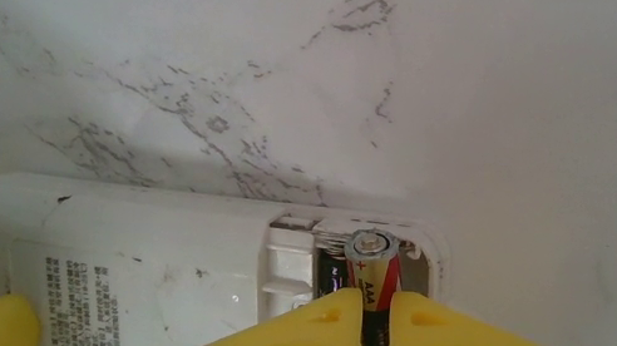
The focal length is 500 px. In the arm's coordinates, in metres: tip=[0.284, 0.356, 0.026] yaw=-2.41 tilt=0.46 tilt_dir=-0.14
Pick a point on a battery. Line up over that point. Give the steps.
Battery: pixel (371, 248)
Spot straight below the gripper: (398, 286)
Offset right in the image ≈ -0.001 m
Offset up in the image ≈ 0.013 m
Image right, in the arm's axes = (cos(yaw), sin(yaw)) = (cos(-2.41), sin(-2.41)) = (-0.744, -0.668)
Image up, in the arm's axes = (-sin(yaw), cos(yaw)) = (0.668, -0.744)
Move = offset right * image right + offset up * image up = -0.001 * (-0.744, -0.668) + 0.013 * (0.668, -0.744) = (0.009, -0.009) m
Target = tip + move = (0.284, 0.356) + (0.009, -0.009) = (0.293, 0.347) m
Distance to move = sqrt(0.009^2 + (-0.009)^2) = 0.013 m
Lined up already (within 0.02 m)? 0.013 < 0.02, so yes
